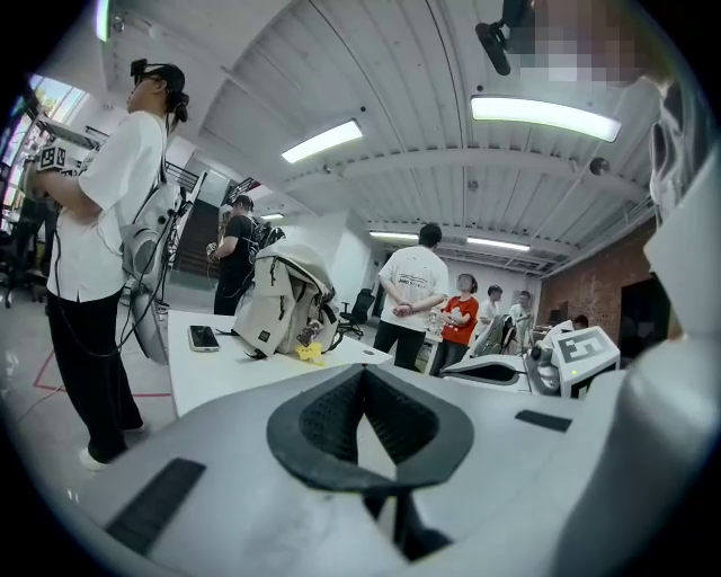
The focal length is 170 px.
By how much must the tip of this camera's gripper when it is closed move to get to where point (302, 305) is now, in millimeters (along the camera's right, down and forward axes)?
(-205, 17, 428)

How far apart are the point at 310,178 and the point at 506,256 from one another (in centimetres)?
474.0

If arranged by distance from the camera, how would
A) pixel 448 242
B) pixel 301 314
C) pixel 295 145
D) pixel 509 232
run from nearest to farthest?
pixel 301 314 → pixel 295 145 → pixel 509 232 → pixel 448 242

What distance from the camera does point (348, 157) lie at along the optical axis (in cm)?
217.1

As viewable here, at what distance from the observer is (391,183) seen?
8.387 ft

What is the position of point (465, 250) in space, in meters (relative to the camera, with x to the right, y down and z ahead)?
(2.665, -0.870, 3.956)

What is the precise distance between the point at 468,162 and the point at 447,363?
7.343ft

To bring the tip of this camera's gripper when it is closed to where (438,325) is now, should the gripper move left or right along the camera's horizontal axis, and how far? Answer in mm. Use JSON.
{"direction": "right", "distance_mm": 860}

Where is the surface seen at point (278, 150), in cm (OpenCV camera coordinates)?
(-136.6, -219.4, 219.0)

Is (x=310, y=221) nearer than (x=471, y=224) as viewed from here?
No

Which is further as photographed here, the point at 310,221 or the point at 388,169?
the point at 310,221

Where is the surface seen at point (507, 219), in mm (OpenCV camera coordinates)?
(2564, -1155, 2362)

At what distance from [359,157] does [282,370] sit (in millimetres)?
2693

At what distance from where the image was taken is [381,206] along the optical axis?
11.281 feet

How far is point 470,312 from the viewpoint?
1.583 meters

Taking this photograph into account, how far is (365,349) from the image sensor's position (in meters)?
0.782

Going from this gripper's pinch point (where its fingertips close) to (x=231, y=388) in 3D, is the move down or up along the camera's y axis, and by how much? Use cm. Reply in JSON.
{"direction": "down", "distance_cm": 16.8}

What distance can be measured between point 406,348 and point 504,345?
125.3cm

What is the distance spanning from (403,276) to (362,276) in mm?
3379

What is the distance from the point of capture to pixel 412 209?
3.163 m

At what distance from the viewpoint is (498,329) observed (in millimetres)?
1694

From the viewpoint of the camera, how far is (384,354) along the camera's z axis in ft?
2.597

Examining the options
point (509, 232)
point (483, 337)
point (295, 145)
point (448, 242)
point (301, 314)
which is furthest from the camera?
point (448, 242)

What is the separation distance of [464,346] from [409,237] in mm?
2578

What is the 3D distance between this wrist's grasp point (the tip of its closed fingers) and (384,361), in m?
0.673

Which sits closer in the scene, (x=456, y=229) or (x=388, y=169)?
(x=388, y=169)

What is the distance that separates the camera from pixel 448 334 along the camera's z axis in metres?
1.654
